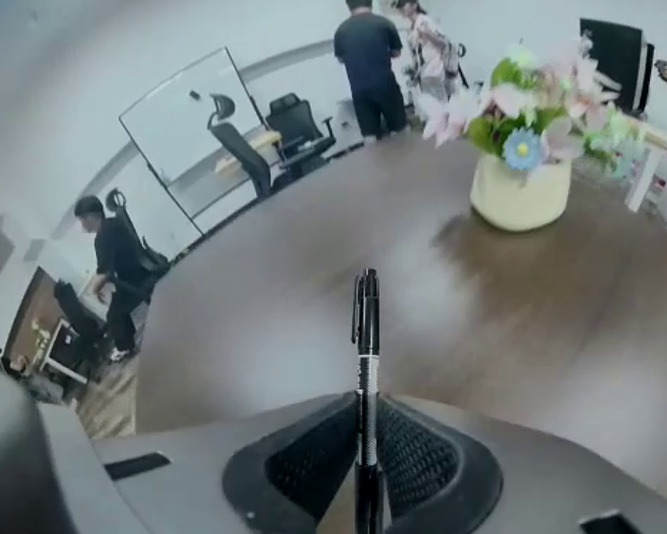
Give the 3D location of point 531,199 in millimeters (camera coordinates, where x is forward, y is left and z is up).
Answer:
(176, -213, 82)

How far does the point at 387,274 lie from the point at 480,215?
15.7cm

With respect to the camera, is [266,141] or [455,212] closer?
[455,212]

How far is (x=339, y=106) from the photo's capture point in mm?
2612

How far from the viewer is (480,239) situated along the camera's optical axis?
0.223 metres

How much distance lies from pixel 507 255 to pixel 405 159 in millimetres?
322

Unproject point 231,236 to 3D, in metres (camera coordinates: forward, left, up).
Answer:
(0.471, 0.227, 0.068)

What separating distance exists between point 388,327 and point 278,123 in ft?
9.480

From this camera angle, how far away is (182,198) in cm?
235.5

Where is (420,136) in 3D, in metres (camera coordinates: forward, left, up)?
(0.503, -0.215, 0.350)

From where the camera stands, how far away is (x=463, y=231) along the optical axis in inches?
9.51

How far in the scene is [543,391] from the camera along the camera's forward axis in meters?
0.102

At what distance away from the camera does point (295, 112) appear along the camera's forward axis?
92.69 inches

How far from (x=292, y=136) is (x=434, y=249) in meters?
2.776

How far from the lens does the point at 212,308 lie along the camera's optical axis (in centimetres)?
32.8

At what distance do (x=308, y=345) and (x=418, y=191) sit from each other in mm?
289

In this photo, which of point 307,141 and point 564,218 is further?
point 307,141

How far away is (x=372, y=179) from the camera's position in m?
0.409

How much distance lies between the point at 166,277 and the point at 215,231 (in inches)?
104.45

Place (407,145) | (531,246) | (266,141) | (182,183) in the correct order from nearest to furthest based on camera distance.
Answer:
(531,246) < (407,145) < (266,141) < (182,183)

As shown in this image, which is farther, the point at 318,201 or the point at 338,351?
the point at 318,201

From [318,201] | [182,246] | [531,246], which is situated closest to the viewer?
[531,246]

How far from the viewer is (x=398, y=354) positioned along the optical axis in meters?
0.176
